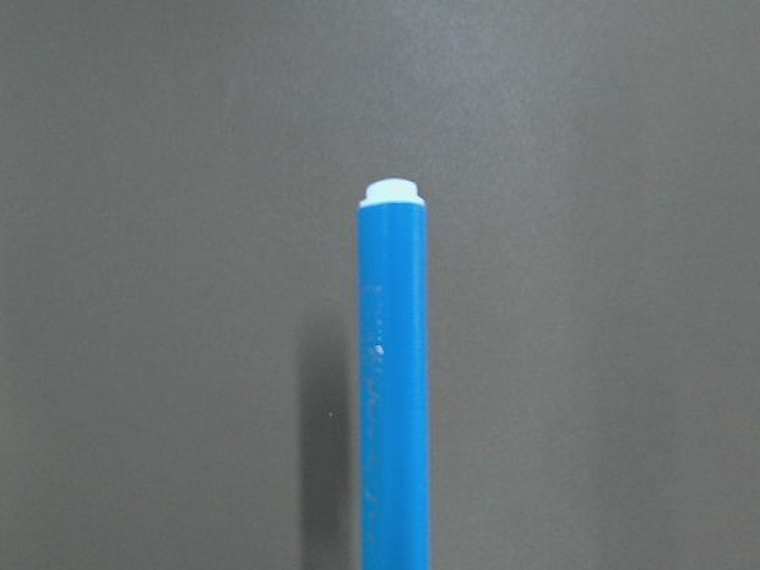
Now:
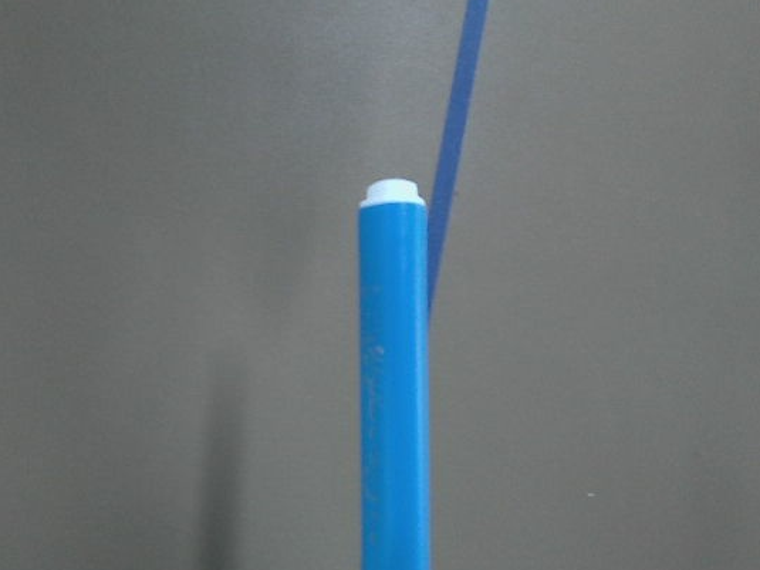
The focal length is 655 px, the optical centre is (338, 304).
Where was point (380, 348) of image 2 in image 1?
moved
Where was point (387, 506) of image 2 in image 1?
moved
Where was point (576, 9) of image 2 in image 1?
out of view
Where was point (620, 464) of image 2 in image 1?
out of view
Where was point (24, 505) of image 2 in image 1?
hidden
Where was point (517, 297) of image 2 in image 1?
out of view
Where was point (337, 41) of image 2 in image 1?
out of view
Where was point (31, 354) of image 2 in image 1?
hidden
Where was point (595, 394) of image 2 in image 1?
out of view
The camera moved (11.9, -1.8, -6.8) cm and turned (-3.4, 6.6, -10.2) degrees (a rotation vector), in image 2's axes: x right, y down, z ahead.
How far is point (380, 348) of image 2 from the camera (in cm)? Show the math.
Same point in image 1: it moved, so can't triangulate
Depth by eye ~ 13.4 cm
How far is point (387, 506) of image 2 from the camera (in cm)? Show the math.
Same point in image 1: it moved, so can't triangulate
Depth by eye ~ 13.3 cm
